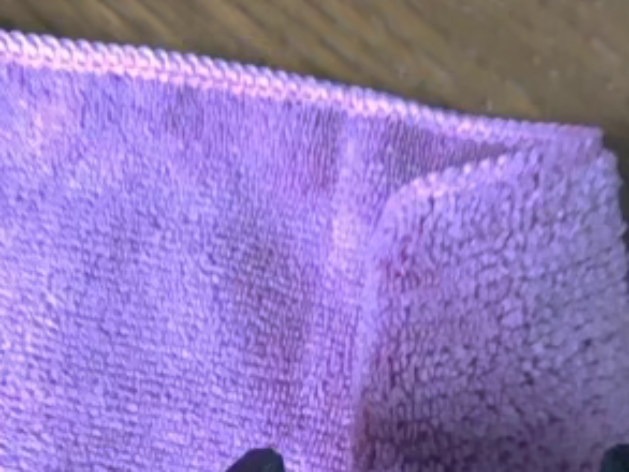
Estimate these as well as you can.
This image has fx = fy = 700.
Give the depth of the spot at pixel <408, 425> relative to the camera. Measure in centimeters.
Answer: Roughly 10.7 centimetres
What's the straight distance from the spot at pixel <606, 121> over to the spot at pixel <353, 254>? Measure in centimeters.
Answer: Roughly 5.7 centimetres
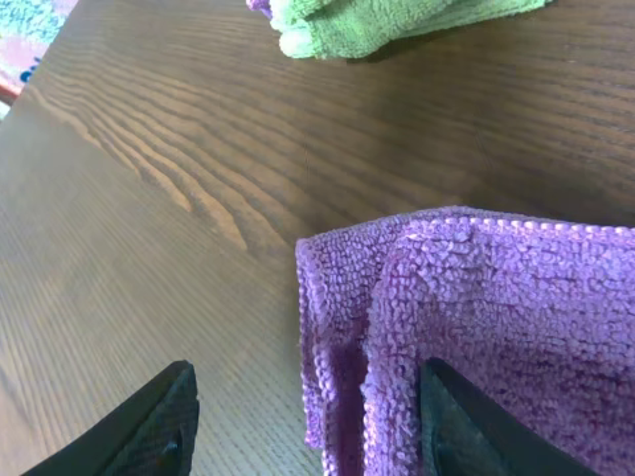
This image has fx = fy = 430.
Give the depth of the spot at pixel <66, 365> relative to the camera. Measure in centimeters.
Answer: Roughly 28.5 centimetres
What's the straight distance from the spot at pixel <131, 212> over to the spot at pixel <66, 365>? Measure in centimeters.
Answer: Roughly 11.4 centimetres
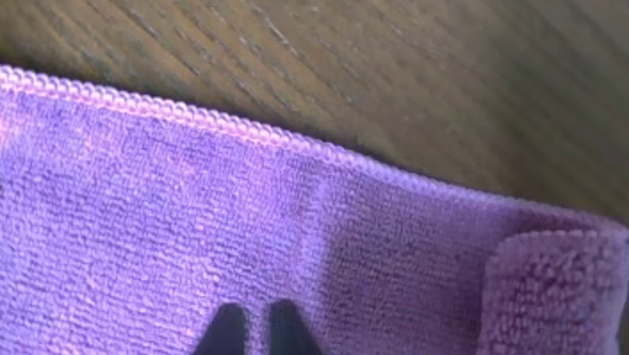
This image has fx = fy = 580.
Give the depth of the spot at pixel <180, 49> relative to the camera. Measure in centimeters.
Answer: Roughly 15.5 centimetres
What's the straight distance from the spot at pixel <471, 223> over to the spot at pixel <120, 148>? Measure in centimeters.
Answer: Roughly 9.3 centimetres
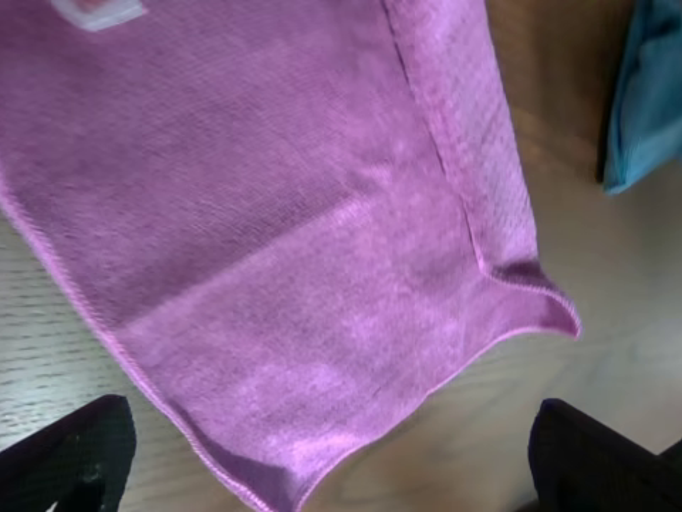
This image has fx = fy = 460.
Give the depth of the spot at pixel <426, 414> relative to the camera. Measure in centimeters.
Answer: Roughly 33.8 centimetres
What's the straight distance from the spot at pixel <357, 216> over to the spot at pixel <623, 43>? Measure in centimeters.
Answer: Roughly 23.3 centimetres
